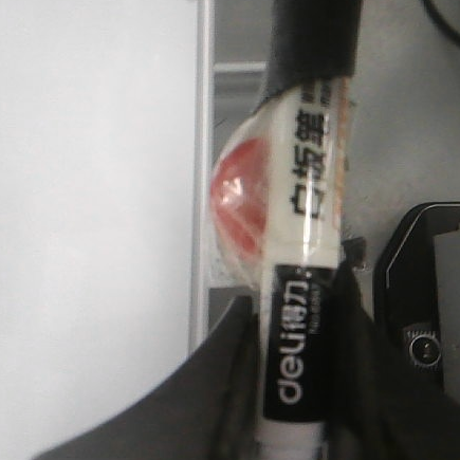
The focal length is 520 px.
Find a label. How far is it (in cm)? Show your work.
Pixel: (296, 374)
Edges: (295, 420), (303, 267)
Apparent size = sqrt((303 - 295)^2 + (420 - 267)^2) = 153 px
True size ≈ 2.9 cm
Distance = focal length * true size / apparent size = 520 * 2.9 / 153 = 9.9 cm
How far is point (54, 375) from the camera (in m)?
0.262
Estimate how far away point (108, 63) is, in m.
0.310
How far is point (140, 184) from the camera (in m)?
0.315
